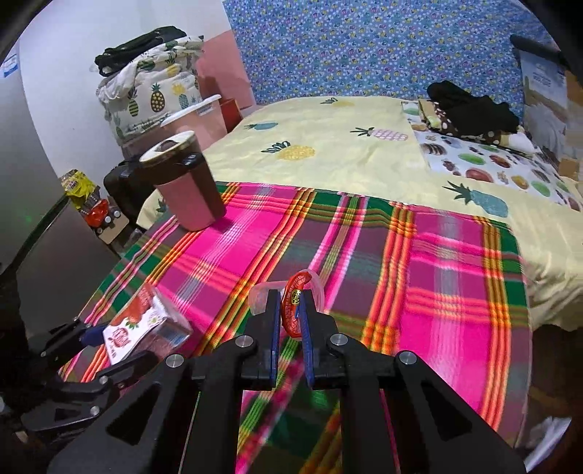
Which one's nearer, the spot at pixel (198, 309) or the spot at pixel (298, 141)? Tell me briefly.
The spot at pixel (198, 309), by the look of it.
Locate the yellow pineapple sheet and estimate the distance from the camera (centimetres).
(345, 153), 56.8 cm
